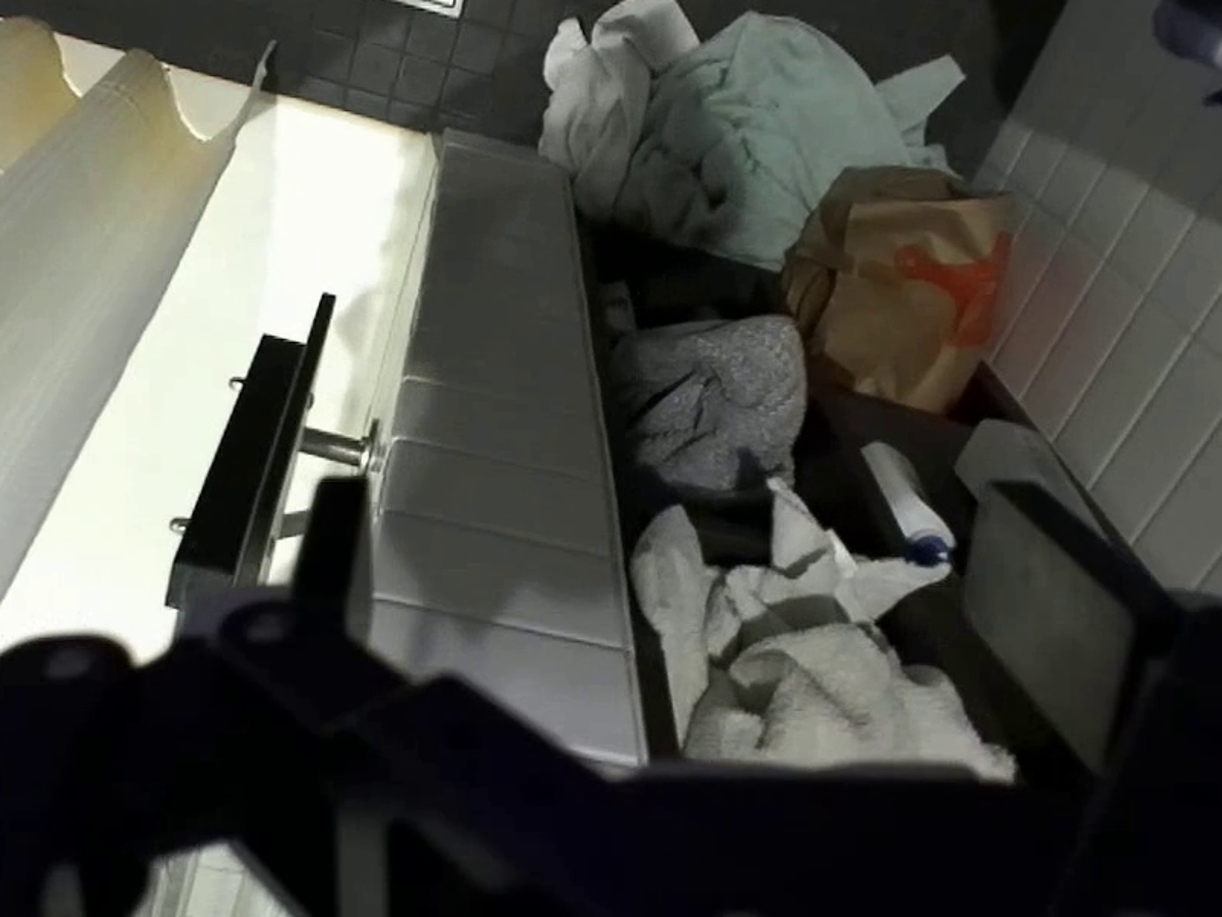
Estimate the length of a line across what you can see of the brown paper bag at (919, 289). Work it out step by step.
Physical size ≈ 21.1 cm
Edges: (793, 248), (996, 315)
Size in the image = √((996 − 793)² + (315 − 248)²) = 214 px
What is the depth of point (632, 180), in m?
1.160
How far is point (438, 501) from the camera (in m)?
0.620
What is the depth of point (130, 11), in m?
1.173
